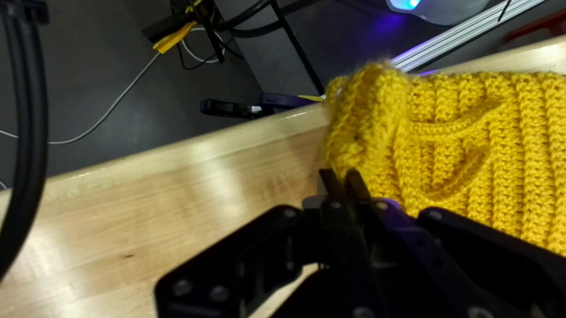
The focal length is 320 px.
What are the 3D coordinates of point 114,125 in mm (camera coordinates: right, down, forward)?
(-584, -116, 1120)

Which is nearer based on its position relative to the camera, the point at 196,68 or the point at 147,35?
the point at 147,35

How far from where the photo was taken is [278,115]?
0.27 meters

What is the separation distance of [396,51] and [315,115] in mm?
253

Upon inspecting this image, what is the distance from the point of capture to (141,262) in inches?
10.30

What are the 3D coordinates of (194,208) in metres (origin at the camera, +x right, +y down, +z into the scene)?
(-0.073, 0.040, 0.265)

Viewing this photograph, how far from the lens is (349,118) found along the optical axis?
202mm

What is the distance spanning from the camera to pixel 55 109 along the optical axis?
110.0 cm

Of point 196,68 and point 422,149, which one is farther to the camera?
point 196,68

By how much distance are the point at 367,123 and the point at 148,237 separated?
0.19 m

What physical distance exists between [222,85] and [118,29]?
39.5cm

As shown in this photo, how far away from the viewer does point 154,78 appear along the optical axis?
112.5cm

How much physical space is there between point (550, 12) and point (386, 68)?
0.43 m

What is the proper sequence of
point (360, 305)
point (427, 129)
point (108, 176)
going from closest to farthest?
point (360, 305) → point (427, 129) → point (108, 176)

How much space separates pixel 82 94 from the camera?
110.7 cm

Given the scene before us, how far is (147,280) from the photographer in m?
0.26

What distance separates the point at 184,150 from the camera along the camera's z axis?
0.26 m
